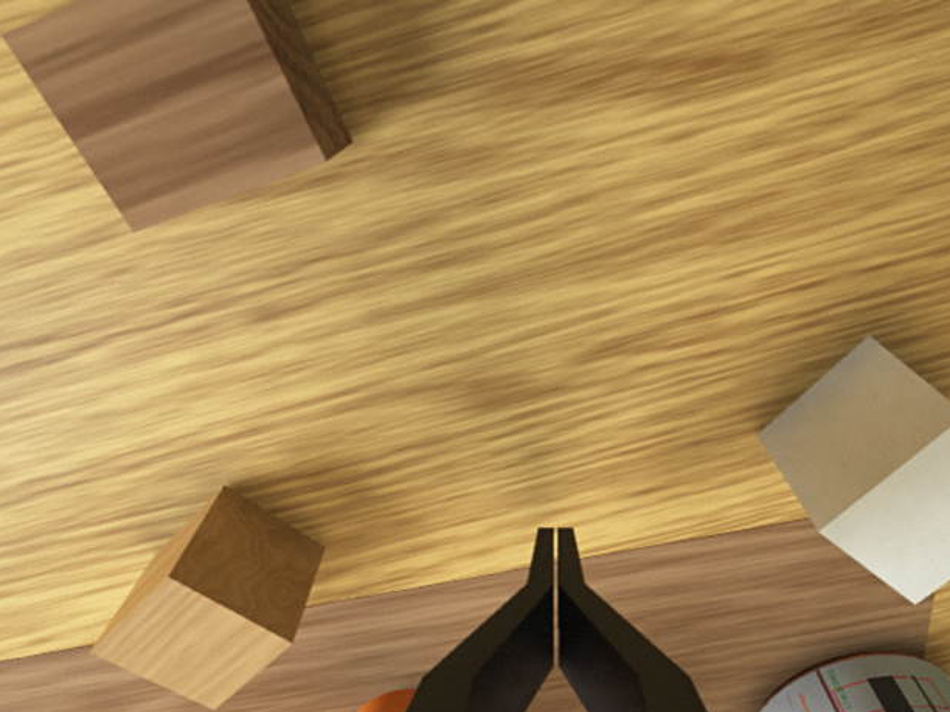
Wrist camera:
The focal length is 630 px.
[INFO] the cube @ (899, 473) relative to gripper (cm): right: 8.0, up: 3.6, back: 2.0
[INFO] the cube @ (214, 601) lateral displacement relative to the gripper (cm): left: 8.6
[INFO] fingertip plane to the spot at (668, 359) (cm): 1.5
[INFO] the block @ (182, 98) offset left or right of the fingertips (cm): left: 6.8
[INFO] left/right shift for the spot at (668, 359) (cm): right: 3.2
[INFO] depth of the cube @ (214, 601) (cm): 15.9
